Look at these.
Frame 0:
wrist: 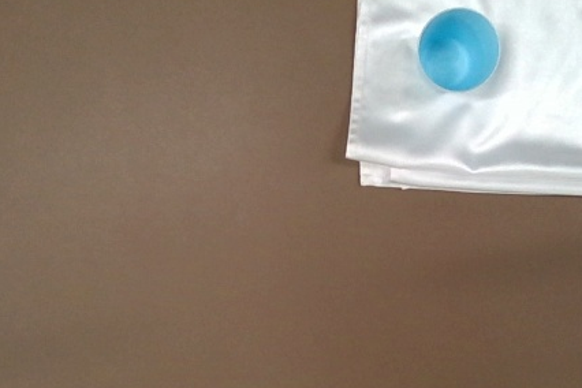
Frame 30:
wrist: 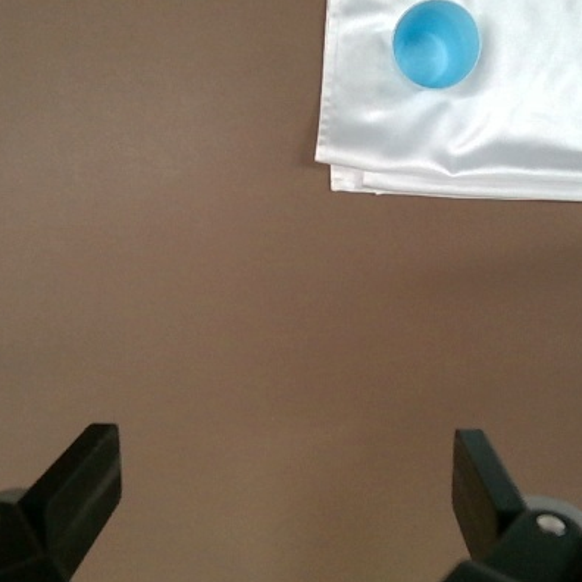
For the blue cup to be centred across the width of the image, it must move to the left.
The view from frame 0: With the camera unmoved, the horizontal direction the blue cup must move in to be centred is left.
